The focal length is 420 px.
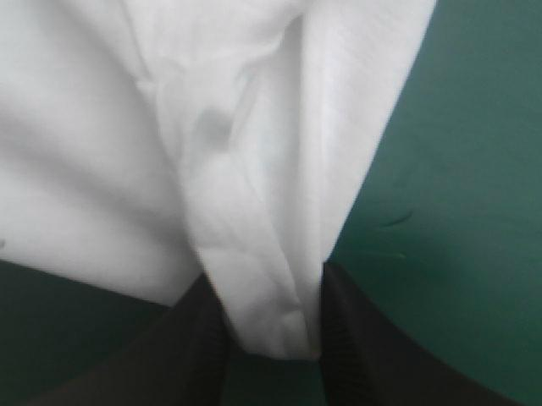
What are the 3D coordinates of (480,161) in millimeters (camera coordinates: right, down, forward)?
(55, -6, 110)

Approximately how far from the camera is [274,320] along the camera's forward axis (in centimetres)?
11.8

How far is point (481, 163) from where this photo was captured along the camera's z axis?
0.110 meters

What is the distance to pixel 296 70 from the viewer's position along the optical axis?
10.8 centimetres

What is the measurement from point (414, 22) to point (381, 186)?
4.1cm

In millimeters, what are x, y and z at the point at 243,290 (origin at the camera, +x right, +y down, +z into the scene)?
(-7, 29, 114)

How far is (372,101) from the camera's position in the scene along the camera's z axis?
10.9 cm

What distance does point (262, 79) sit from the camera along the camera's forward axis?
10.9 cm

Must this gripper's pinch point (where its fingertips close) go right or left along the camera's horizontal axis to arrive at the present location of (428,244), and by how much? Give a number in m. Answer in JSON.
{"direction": "right", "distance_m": 0.042}

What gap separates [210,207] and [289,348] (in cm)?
4.8

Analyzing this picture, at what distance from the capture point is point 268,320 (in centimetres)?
11.7

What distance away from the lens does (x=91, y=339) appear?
0.402ft

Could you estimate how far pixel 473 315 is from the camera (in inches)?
4.66

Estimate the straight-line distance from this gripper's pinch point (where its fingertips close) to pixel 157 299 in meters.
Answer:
0.035

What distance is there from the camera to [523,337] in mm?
119

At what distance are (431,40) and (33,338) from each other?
137 mm

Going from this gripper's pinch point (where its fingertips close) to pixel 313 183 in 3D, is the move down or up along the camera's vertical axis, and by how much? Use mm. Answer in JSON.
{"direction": "up", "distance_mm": 32}

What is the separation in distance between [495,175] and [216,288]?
0.078 metres

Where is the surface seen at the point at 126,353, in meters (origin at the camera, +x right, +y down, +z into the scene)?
(-0.025, 0.030, 0.074)

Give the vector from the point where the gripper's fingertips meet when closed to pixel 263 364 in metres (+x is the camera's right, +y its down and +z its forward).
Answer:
(-0.003, 0.022, 0.003)

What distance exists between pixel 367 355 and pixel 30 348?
0.101m

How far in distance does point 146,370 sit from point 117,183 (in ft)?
0.192
